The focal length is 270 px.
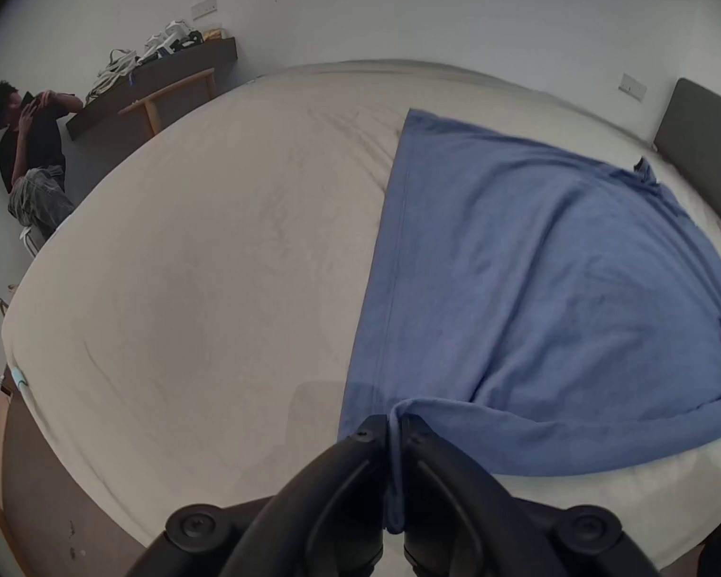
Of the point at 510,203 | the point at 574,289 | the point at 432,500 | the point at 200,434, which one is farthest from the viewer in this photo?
the point at 510,203

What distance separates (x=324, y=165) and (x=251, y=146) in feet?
0.515

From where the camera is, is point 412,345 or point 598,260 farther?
point 598,260

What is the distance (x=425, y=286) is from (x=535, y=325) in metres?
0.082

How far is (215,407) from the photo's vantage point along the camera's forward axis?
0.143 m

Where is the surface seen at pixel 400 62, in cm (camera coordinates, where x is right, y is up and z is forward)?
(13.4, 96.3, 88.0)

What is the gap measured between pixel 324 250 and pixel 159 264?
168 mm

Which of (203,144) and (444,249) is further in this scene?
(203,144)

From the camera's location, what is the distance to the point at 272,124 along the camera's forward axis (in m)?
0.419

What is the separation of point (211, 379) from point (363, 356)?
0.331ft

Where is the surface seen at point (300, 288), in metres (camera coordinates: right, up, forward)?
(-0.043, 0.000, 0.192)

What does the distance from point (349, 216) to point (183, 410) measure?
20.1cm

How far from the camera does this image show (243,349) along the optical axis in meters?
0.165

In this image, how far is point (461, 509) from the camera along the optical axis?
49 mm

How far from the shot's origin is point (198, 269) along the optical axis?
21.0 centimetres

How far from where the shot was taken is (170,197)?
0.294m

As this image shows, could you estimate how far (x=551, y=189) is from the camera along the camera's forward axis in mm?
262

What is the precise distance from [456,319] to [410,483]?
11.3 cm

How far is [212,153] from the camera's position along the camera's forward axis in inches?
14.33

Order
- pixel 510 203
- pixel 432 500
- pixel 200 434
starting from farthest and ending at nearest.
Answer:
pixel 510 203 > pixel 200 434 > pixel 432 500

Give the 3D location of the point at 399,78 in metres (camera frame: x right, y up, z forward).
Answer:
(0.101, 0.668, 0.684)

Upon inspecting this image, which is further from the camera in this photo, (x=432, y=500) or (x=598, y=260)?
(x=598, y=260)

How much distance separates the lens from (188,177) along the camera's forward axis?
0.323 meters
